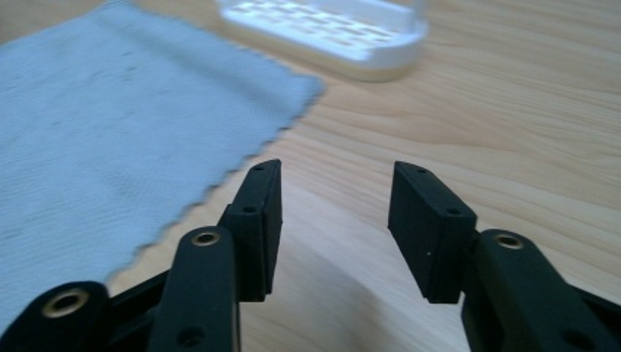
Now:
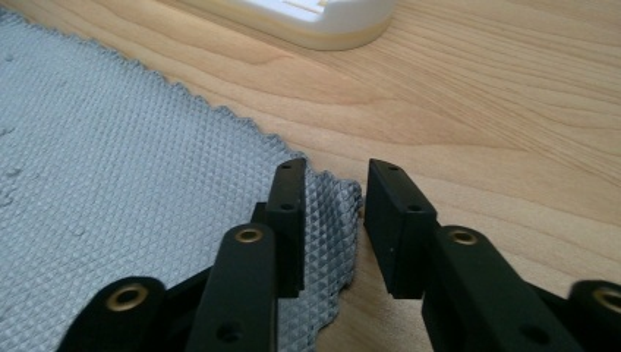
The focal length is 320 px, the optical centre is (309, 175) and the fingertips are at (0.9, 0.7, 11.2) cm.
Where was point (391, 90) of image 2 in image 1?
[416, 108]
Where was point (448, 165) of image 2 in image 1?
[458, 157]
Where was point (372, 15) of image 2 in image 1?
[403, 58]
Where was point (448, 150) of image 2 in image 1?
[458, 147]
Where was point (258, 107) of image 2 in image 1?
[317, 114]
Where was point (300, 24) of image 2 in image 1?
[352, 62]
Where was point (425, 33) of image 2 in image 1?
[441, 74]
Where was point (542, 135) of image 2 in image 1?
[529, 142]
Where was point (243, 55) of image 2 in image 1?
[308, 81]
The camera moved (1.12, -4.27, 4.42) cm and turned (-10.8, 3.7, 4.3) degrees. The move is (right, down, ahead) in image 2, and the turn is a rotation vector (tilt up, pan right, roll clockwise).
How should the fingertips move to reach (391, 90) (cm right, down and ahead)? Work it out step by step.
Same point in image 1: (416, 108)
Lens distortion: small
Without the rotation = (416, 108) rotated by (10.8, -3.7, -4.3) degrees = (391, 36)
Shift in y = 36 - 90 = -54 px
Pixels from centre = 36 - 175 = -139 px
Depth = (focal length × move down - pixels from centre × move ahead) / shift = (320 × (-4.27) - (-139) × 4.42) / (-54) = (-1366.4 - (-614.38)) / (-54) = -752.02 / (-54) = 13.9 cm
Right of the camera = (x - centre x) × depth / focal length = (391 - 309) × 13.9 / 320 = 3.6 cm
Down from the camera = (y - centre y) × depth / focal length = (90 - 175) × 13.9 / 320 = -3.7 cm
Offset = (right, down, depth) - fingertips = (3.6, -3.7, 13.9) - (0.9, 0.7, 11.2) = (2.7, -4.4, 2.7) cm
Between the fingers? no
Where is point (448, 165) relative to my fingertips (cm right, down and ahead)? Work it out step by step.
Same point in image 1: (458, 157)
Lens distortion: small
Without the rotation = (458, 157) rotated by (10.8, -3.7, -4.3) degrees = (434, 86)
Shift in y = 86 - 165 = -79 px
Pixels from centre = 86 - 175 = -89 px
Depth = (focal length × move down - pixels from centre × move ahead) / shift = (320 × (-4.27) - (-89) × 4.42) / (-79) = (-1366.4 - (-393.38)) / (-79) = -973.02 / (-79) = 12.3 cm
Right of the camera = (x - centre x) × depth / focal length = (448 - 309) × 12.3 / 320 = 5.3 cm
Down from the camera = (y - centre y) × depth / focal length = (165 - 175) × 12.3 / 320 = -0.4 cm
Offset = (right, down, depth) - fingertips = (5.3, -0.4, 12.3) - (0.9, 0.7, 11.2) = (4.4, -1.1, 1.1) cm
Between the fingers? maybe
